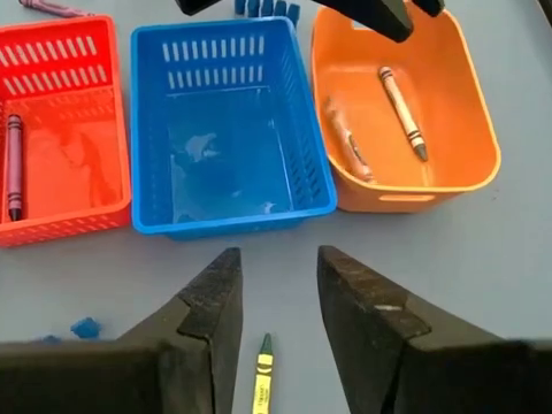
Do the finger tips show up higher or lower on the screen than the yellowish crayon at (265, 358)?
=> The finger tips are higher in the frame.
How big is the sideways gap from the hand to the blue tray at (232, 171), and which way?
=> 0.019 m left or so.
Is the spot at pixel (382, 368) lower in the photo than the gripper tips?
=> Yes.
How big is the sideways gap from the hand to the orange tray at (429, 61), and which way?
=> 0.132 m right or so.
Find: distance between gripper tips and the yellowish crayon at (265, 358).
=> The fingertips are 0.131 m from the yellowish crayon at (265, 358).
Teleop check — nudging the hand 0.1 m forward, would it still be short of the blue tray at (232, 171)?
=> yes
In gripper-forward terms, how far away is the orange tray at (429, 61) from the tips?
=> Looks like 0.212 m.
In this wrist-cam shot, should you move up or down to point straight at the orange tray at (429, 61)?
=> Go up.
